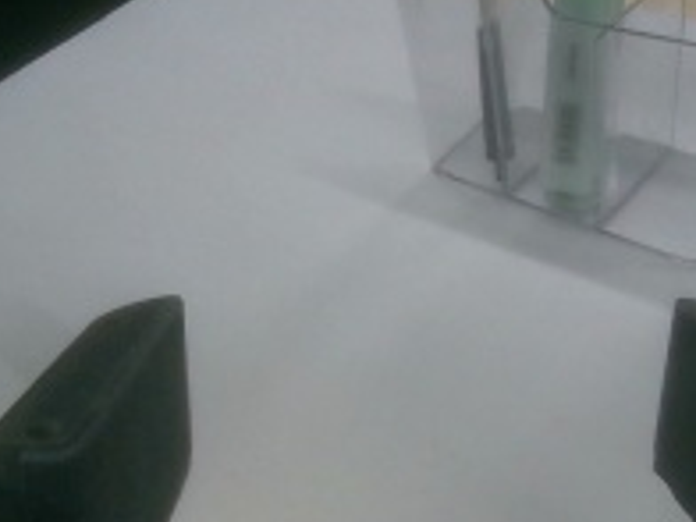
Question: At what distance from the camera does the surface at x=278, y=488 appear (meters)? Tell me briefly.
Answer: Relative to the camera, the surface at x=278, y=488 sits at a depth of 0.24 meters.

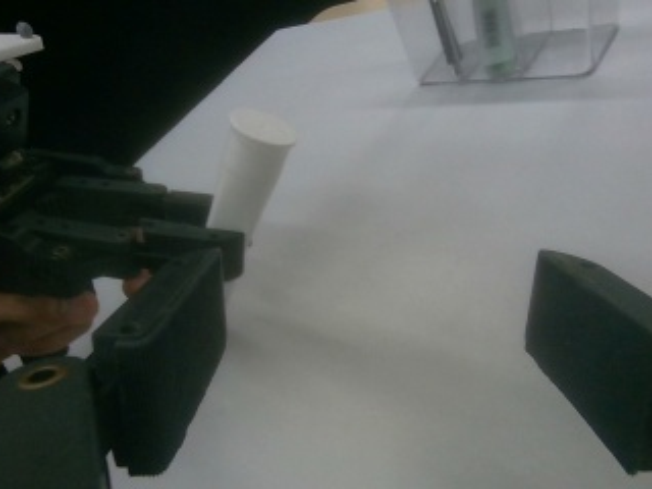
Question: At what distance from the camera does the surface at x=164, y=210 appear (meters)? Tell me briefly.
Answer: Relative to the camera, the surface at x=164, y=210 sits at a depth of 0.21 meters.

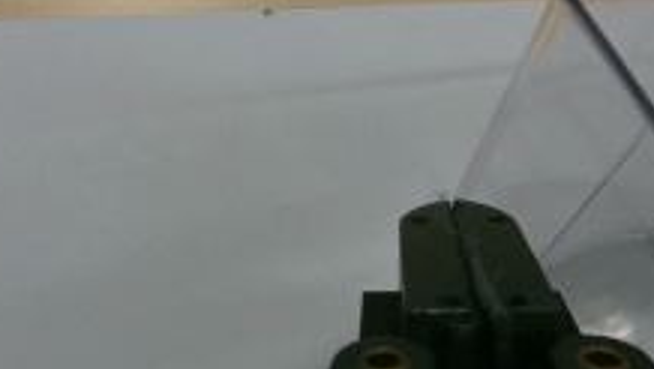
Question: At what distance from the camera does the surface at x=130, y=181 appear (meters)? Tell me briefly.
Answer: Relative to the camera, the surface at x=130, y=181 sits at a depth of 0.17 meters.

